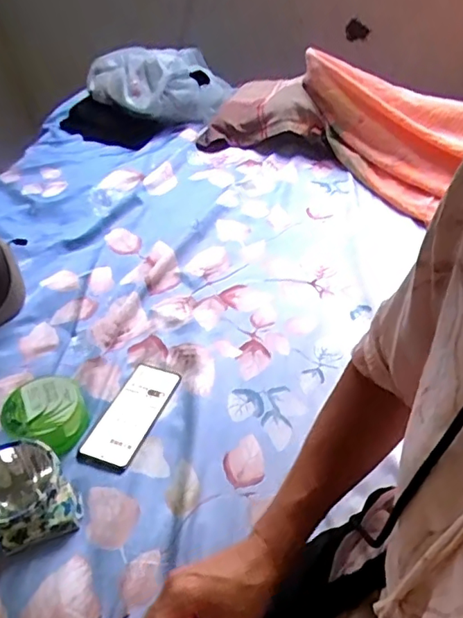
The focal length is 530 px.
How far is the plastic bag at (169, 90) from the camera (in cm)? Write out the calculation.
Opposite edges: (87, 85), (233, 88)
True size parallel to the image plane ~ 38.3 cm
Size in pixels = sqrt((233 - 87)**2 + (88 - 85)**2) = 146 px
Depth = focal length * true size / size in pixels = 530 * 38.3 / 146 = 139.0 cm
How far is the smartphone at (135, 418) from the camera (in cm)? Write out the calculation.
Opposite edges: (164, 369), (97, 465)
True size parallel to the image plane ~ 16.3 cm
Size in pixels = sqrt((164 - 97)**2 + (465 - 369)**2) = 117 px
Depth = focal length * true size / size in pixels = 530 * 16.3 / 117 = 73.8 cm
